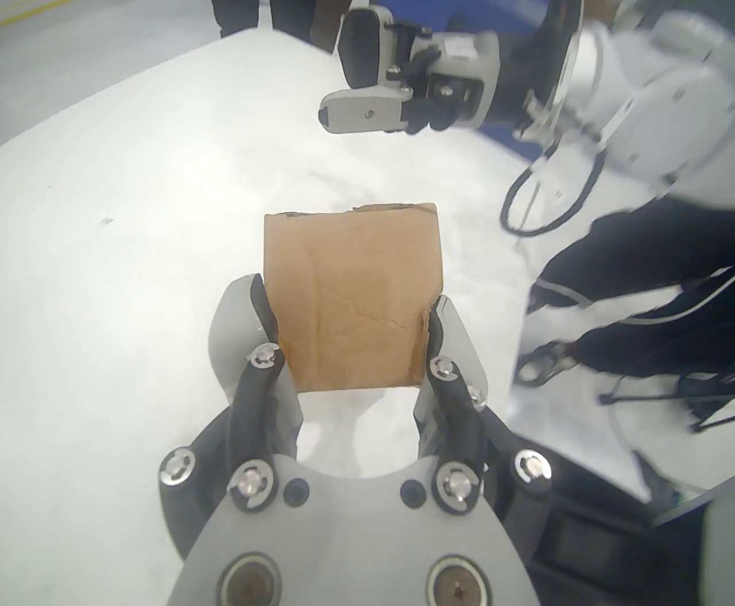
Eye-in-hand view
### What's the distance from my viewpoint to the carton seen at (353, 275) (metres)?
0.122 metres

### How far is the spot at (538, 325) from where the picture was taken (metres)?
1.195 metres

### How far is the spot at (166, 560) from where the picture was taken (metres)?
0.155 metres

### How much more depth does the spot at (109, 504) have than the spot at (390, 366) (metres)?
0.040 metres

### What's nearer the camera in this picture, the spot at (397, 73) or the spot at (424, 299)?
The spot at (424, 299)

